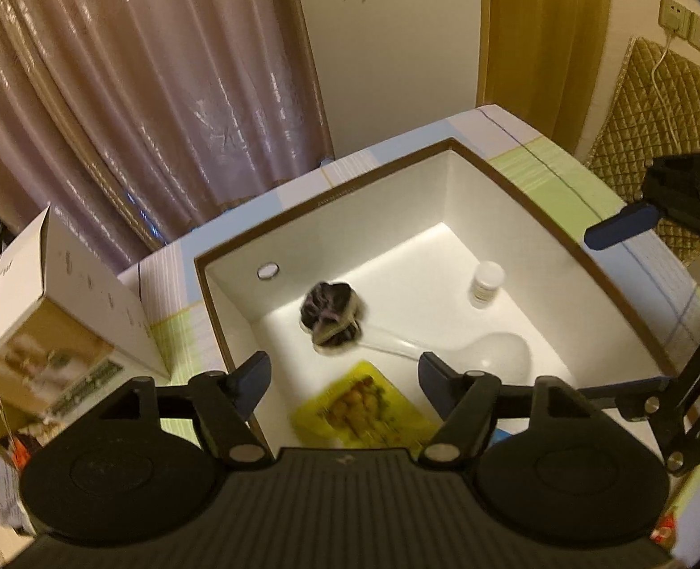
Which sits closer to the camera, the surface at <480, 378> or the container at <547, 223>, in this frame?
=> the surface at <480, 378>
Is the surface at <599, 217> less than 30 inches away from where the picture was taken? Yes or no?
=> yes
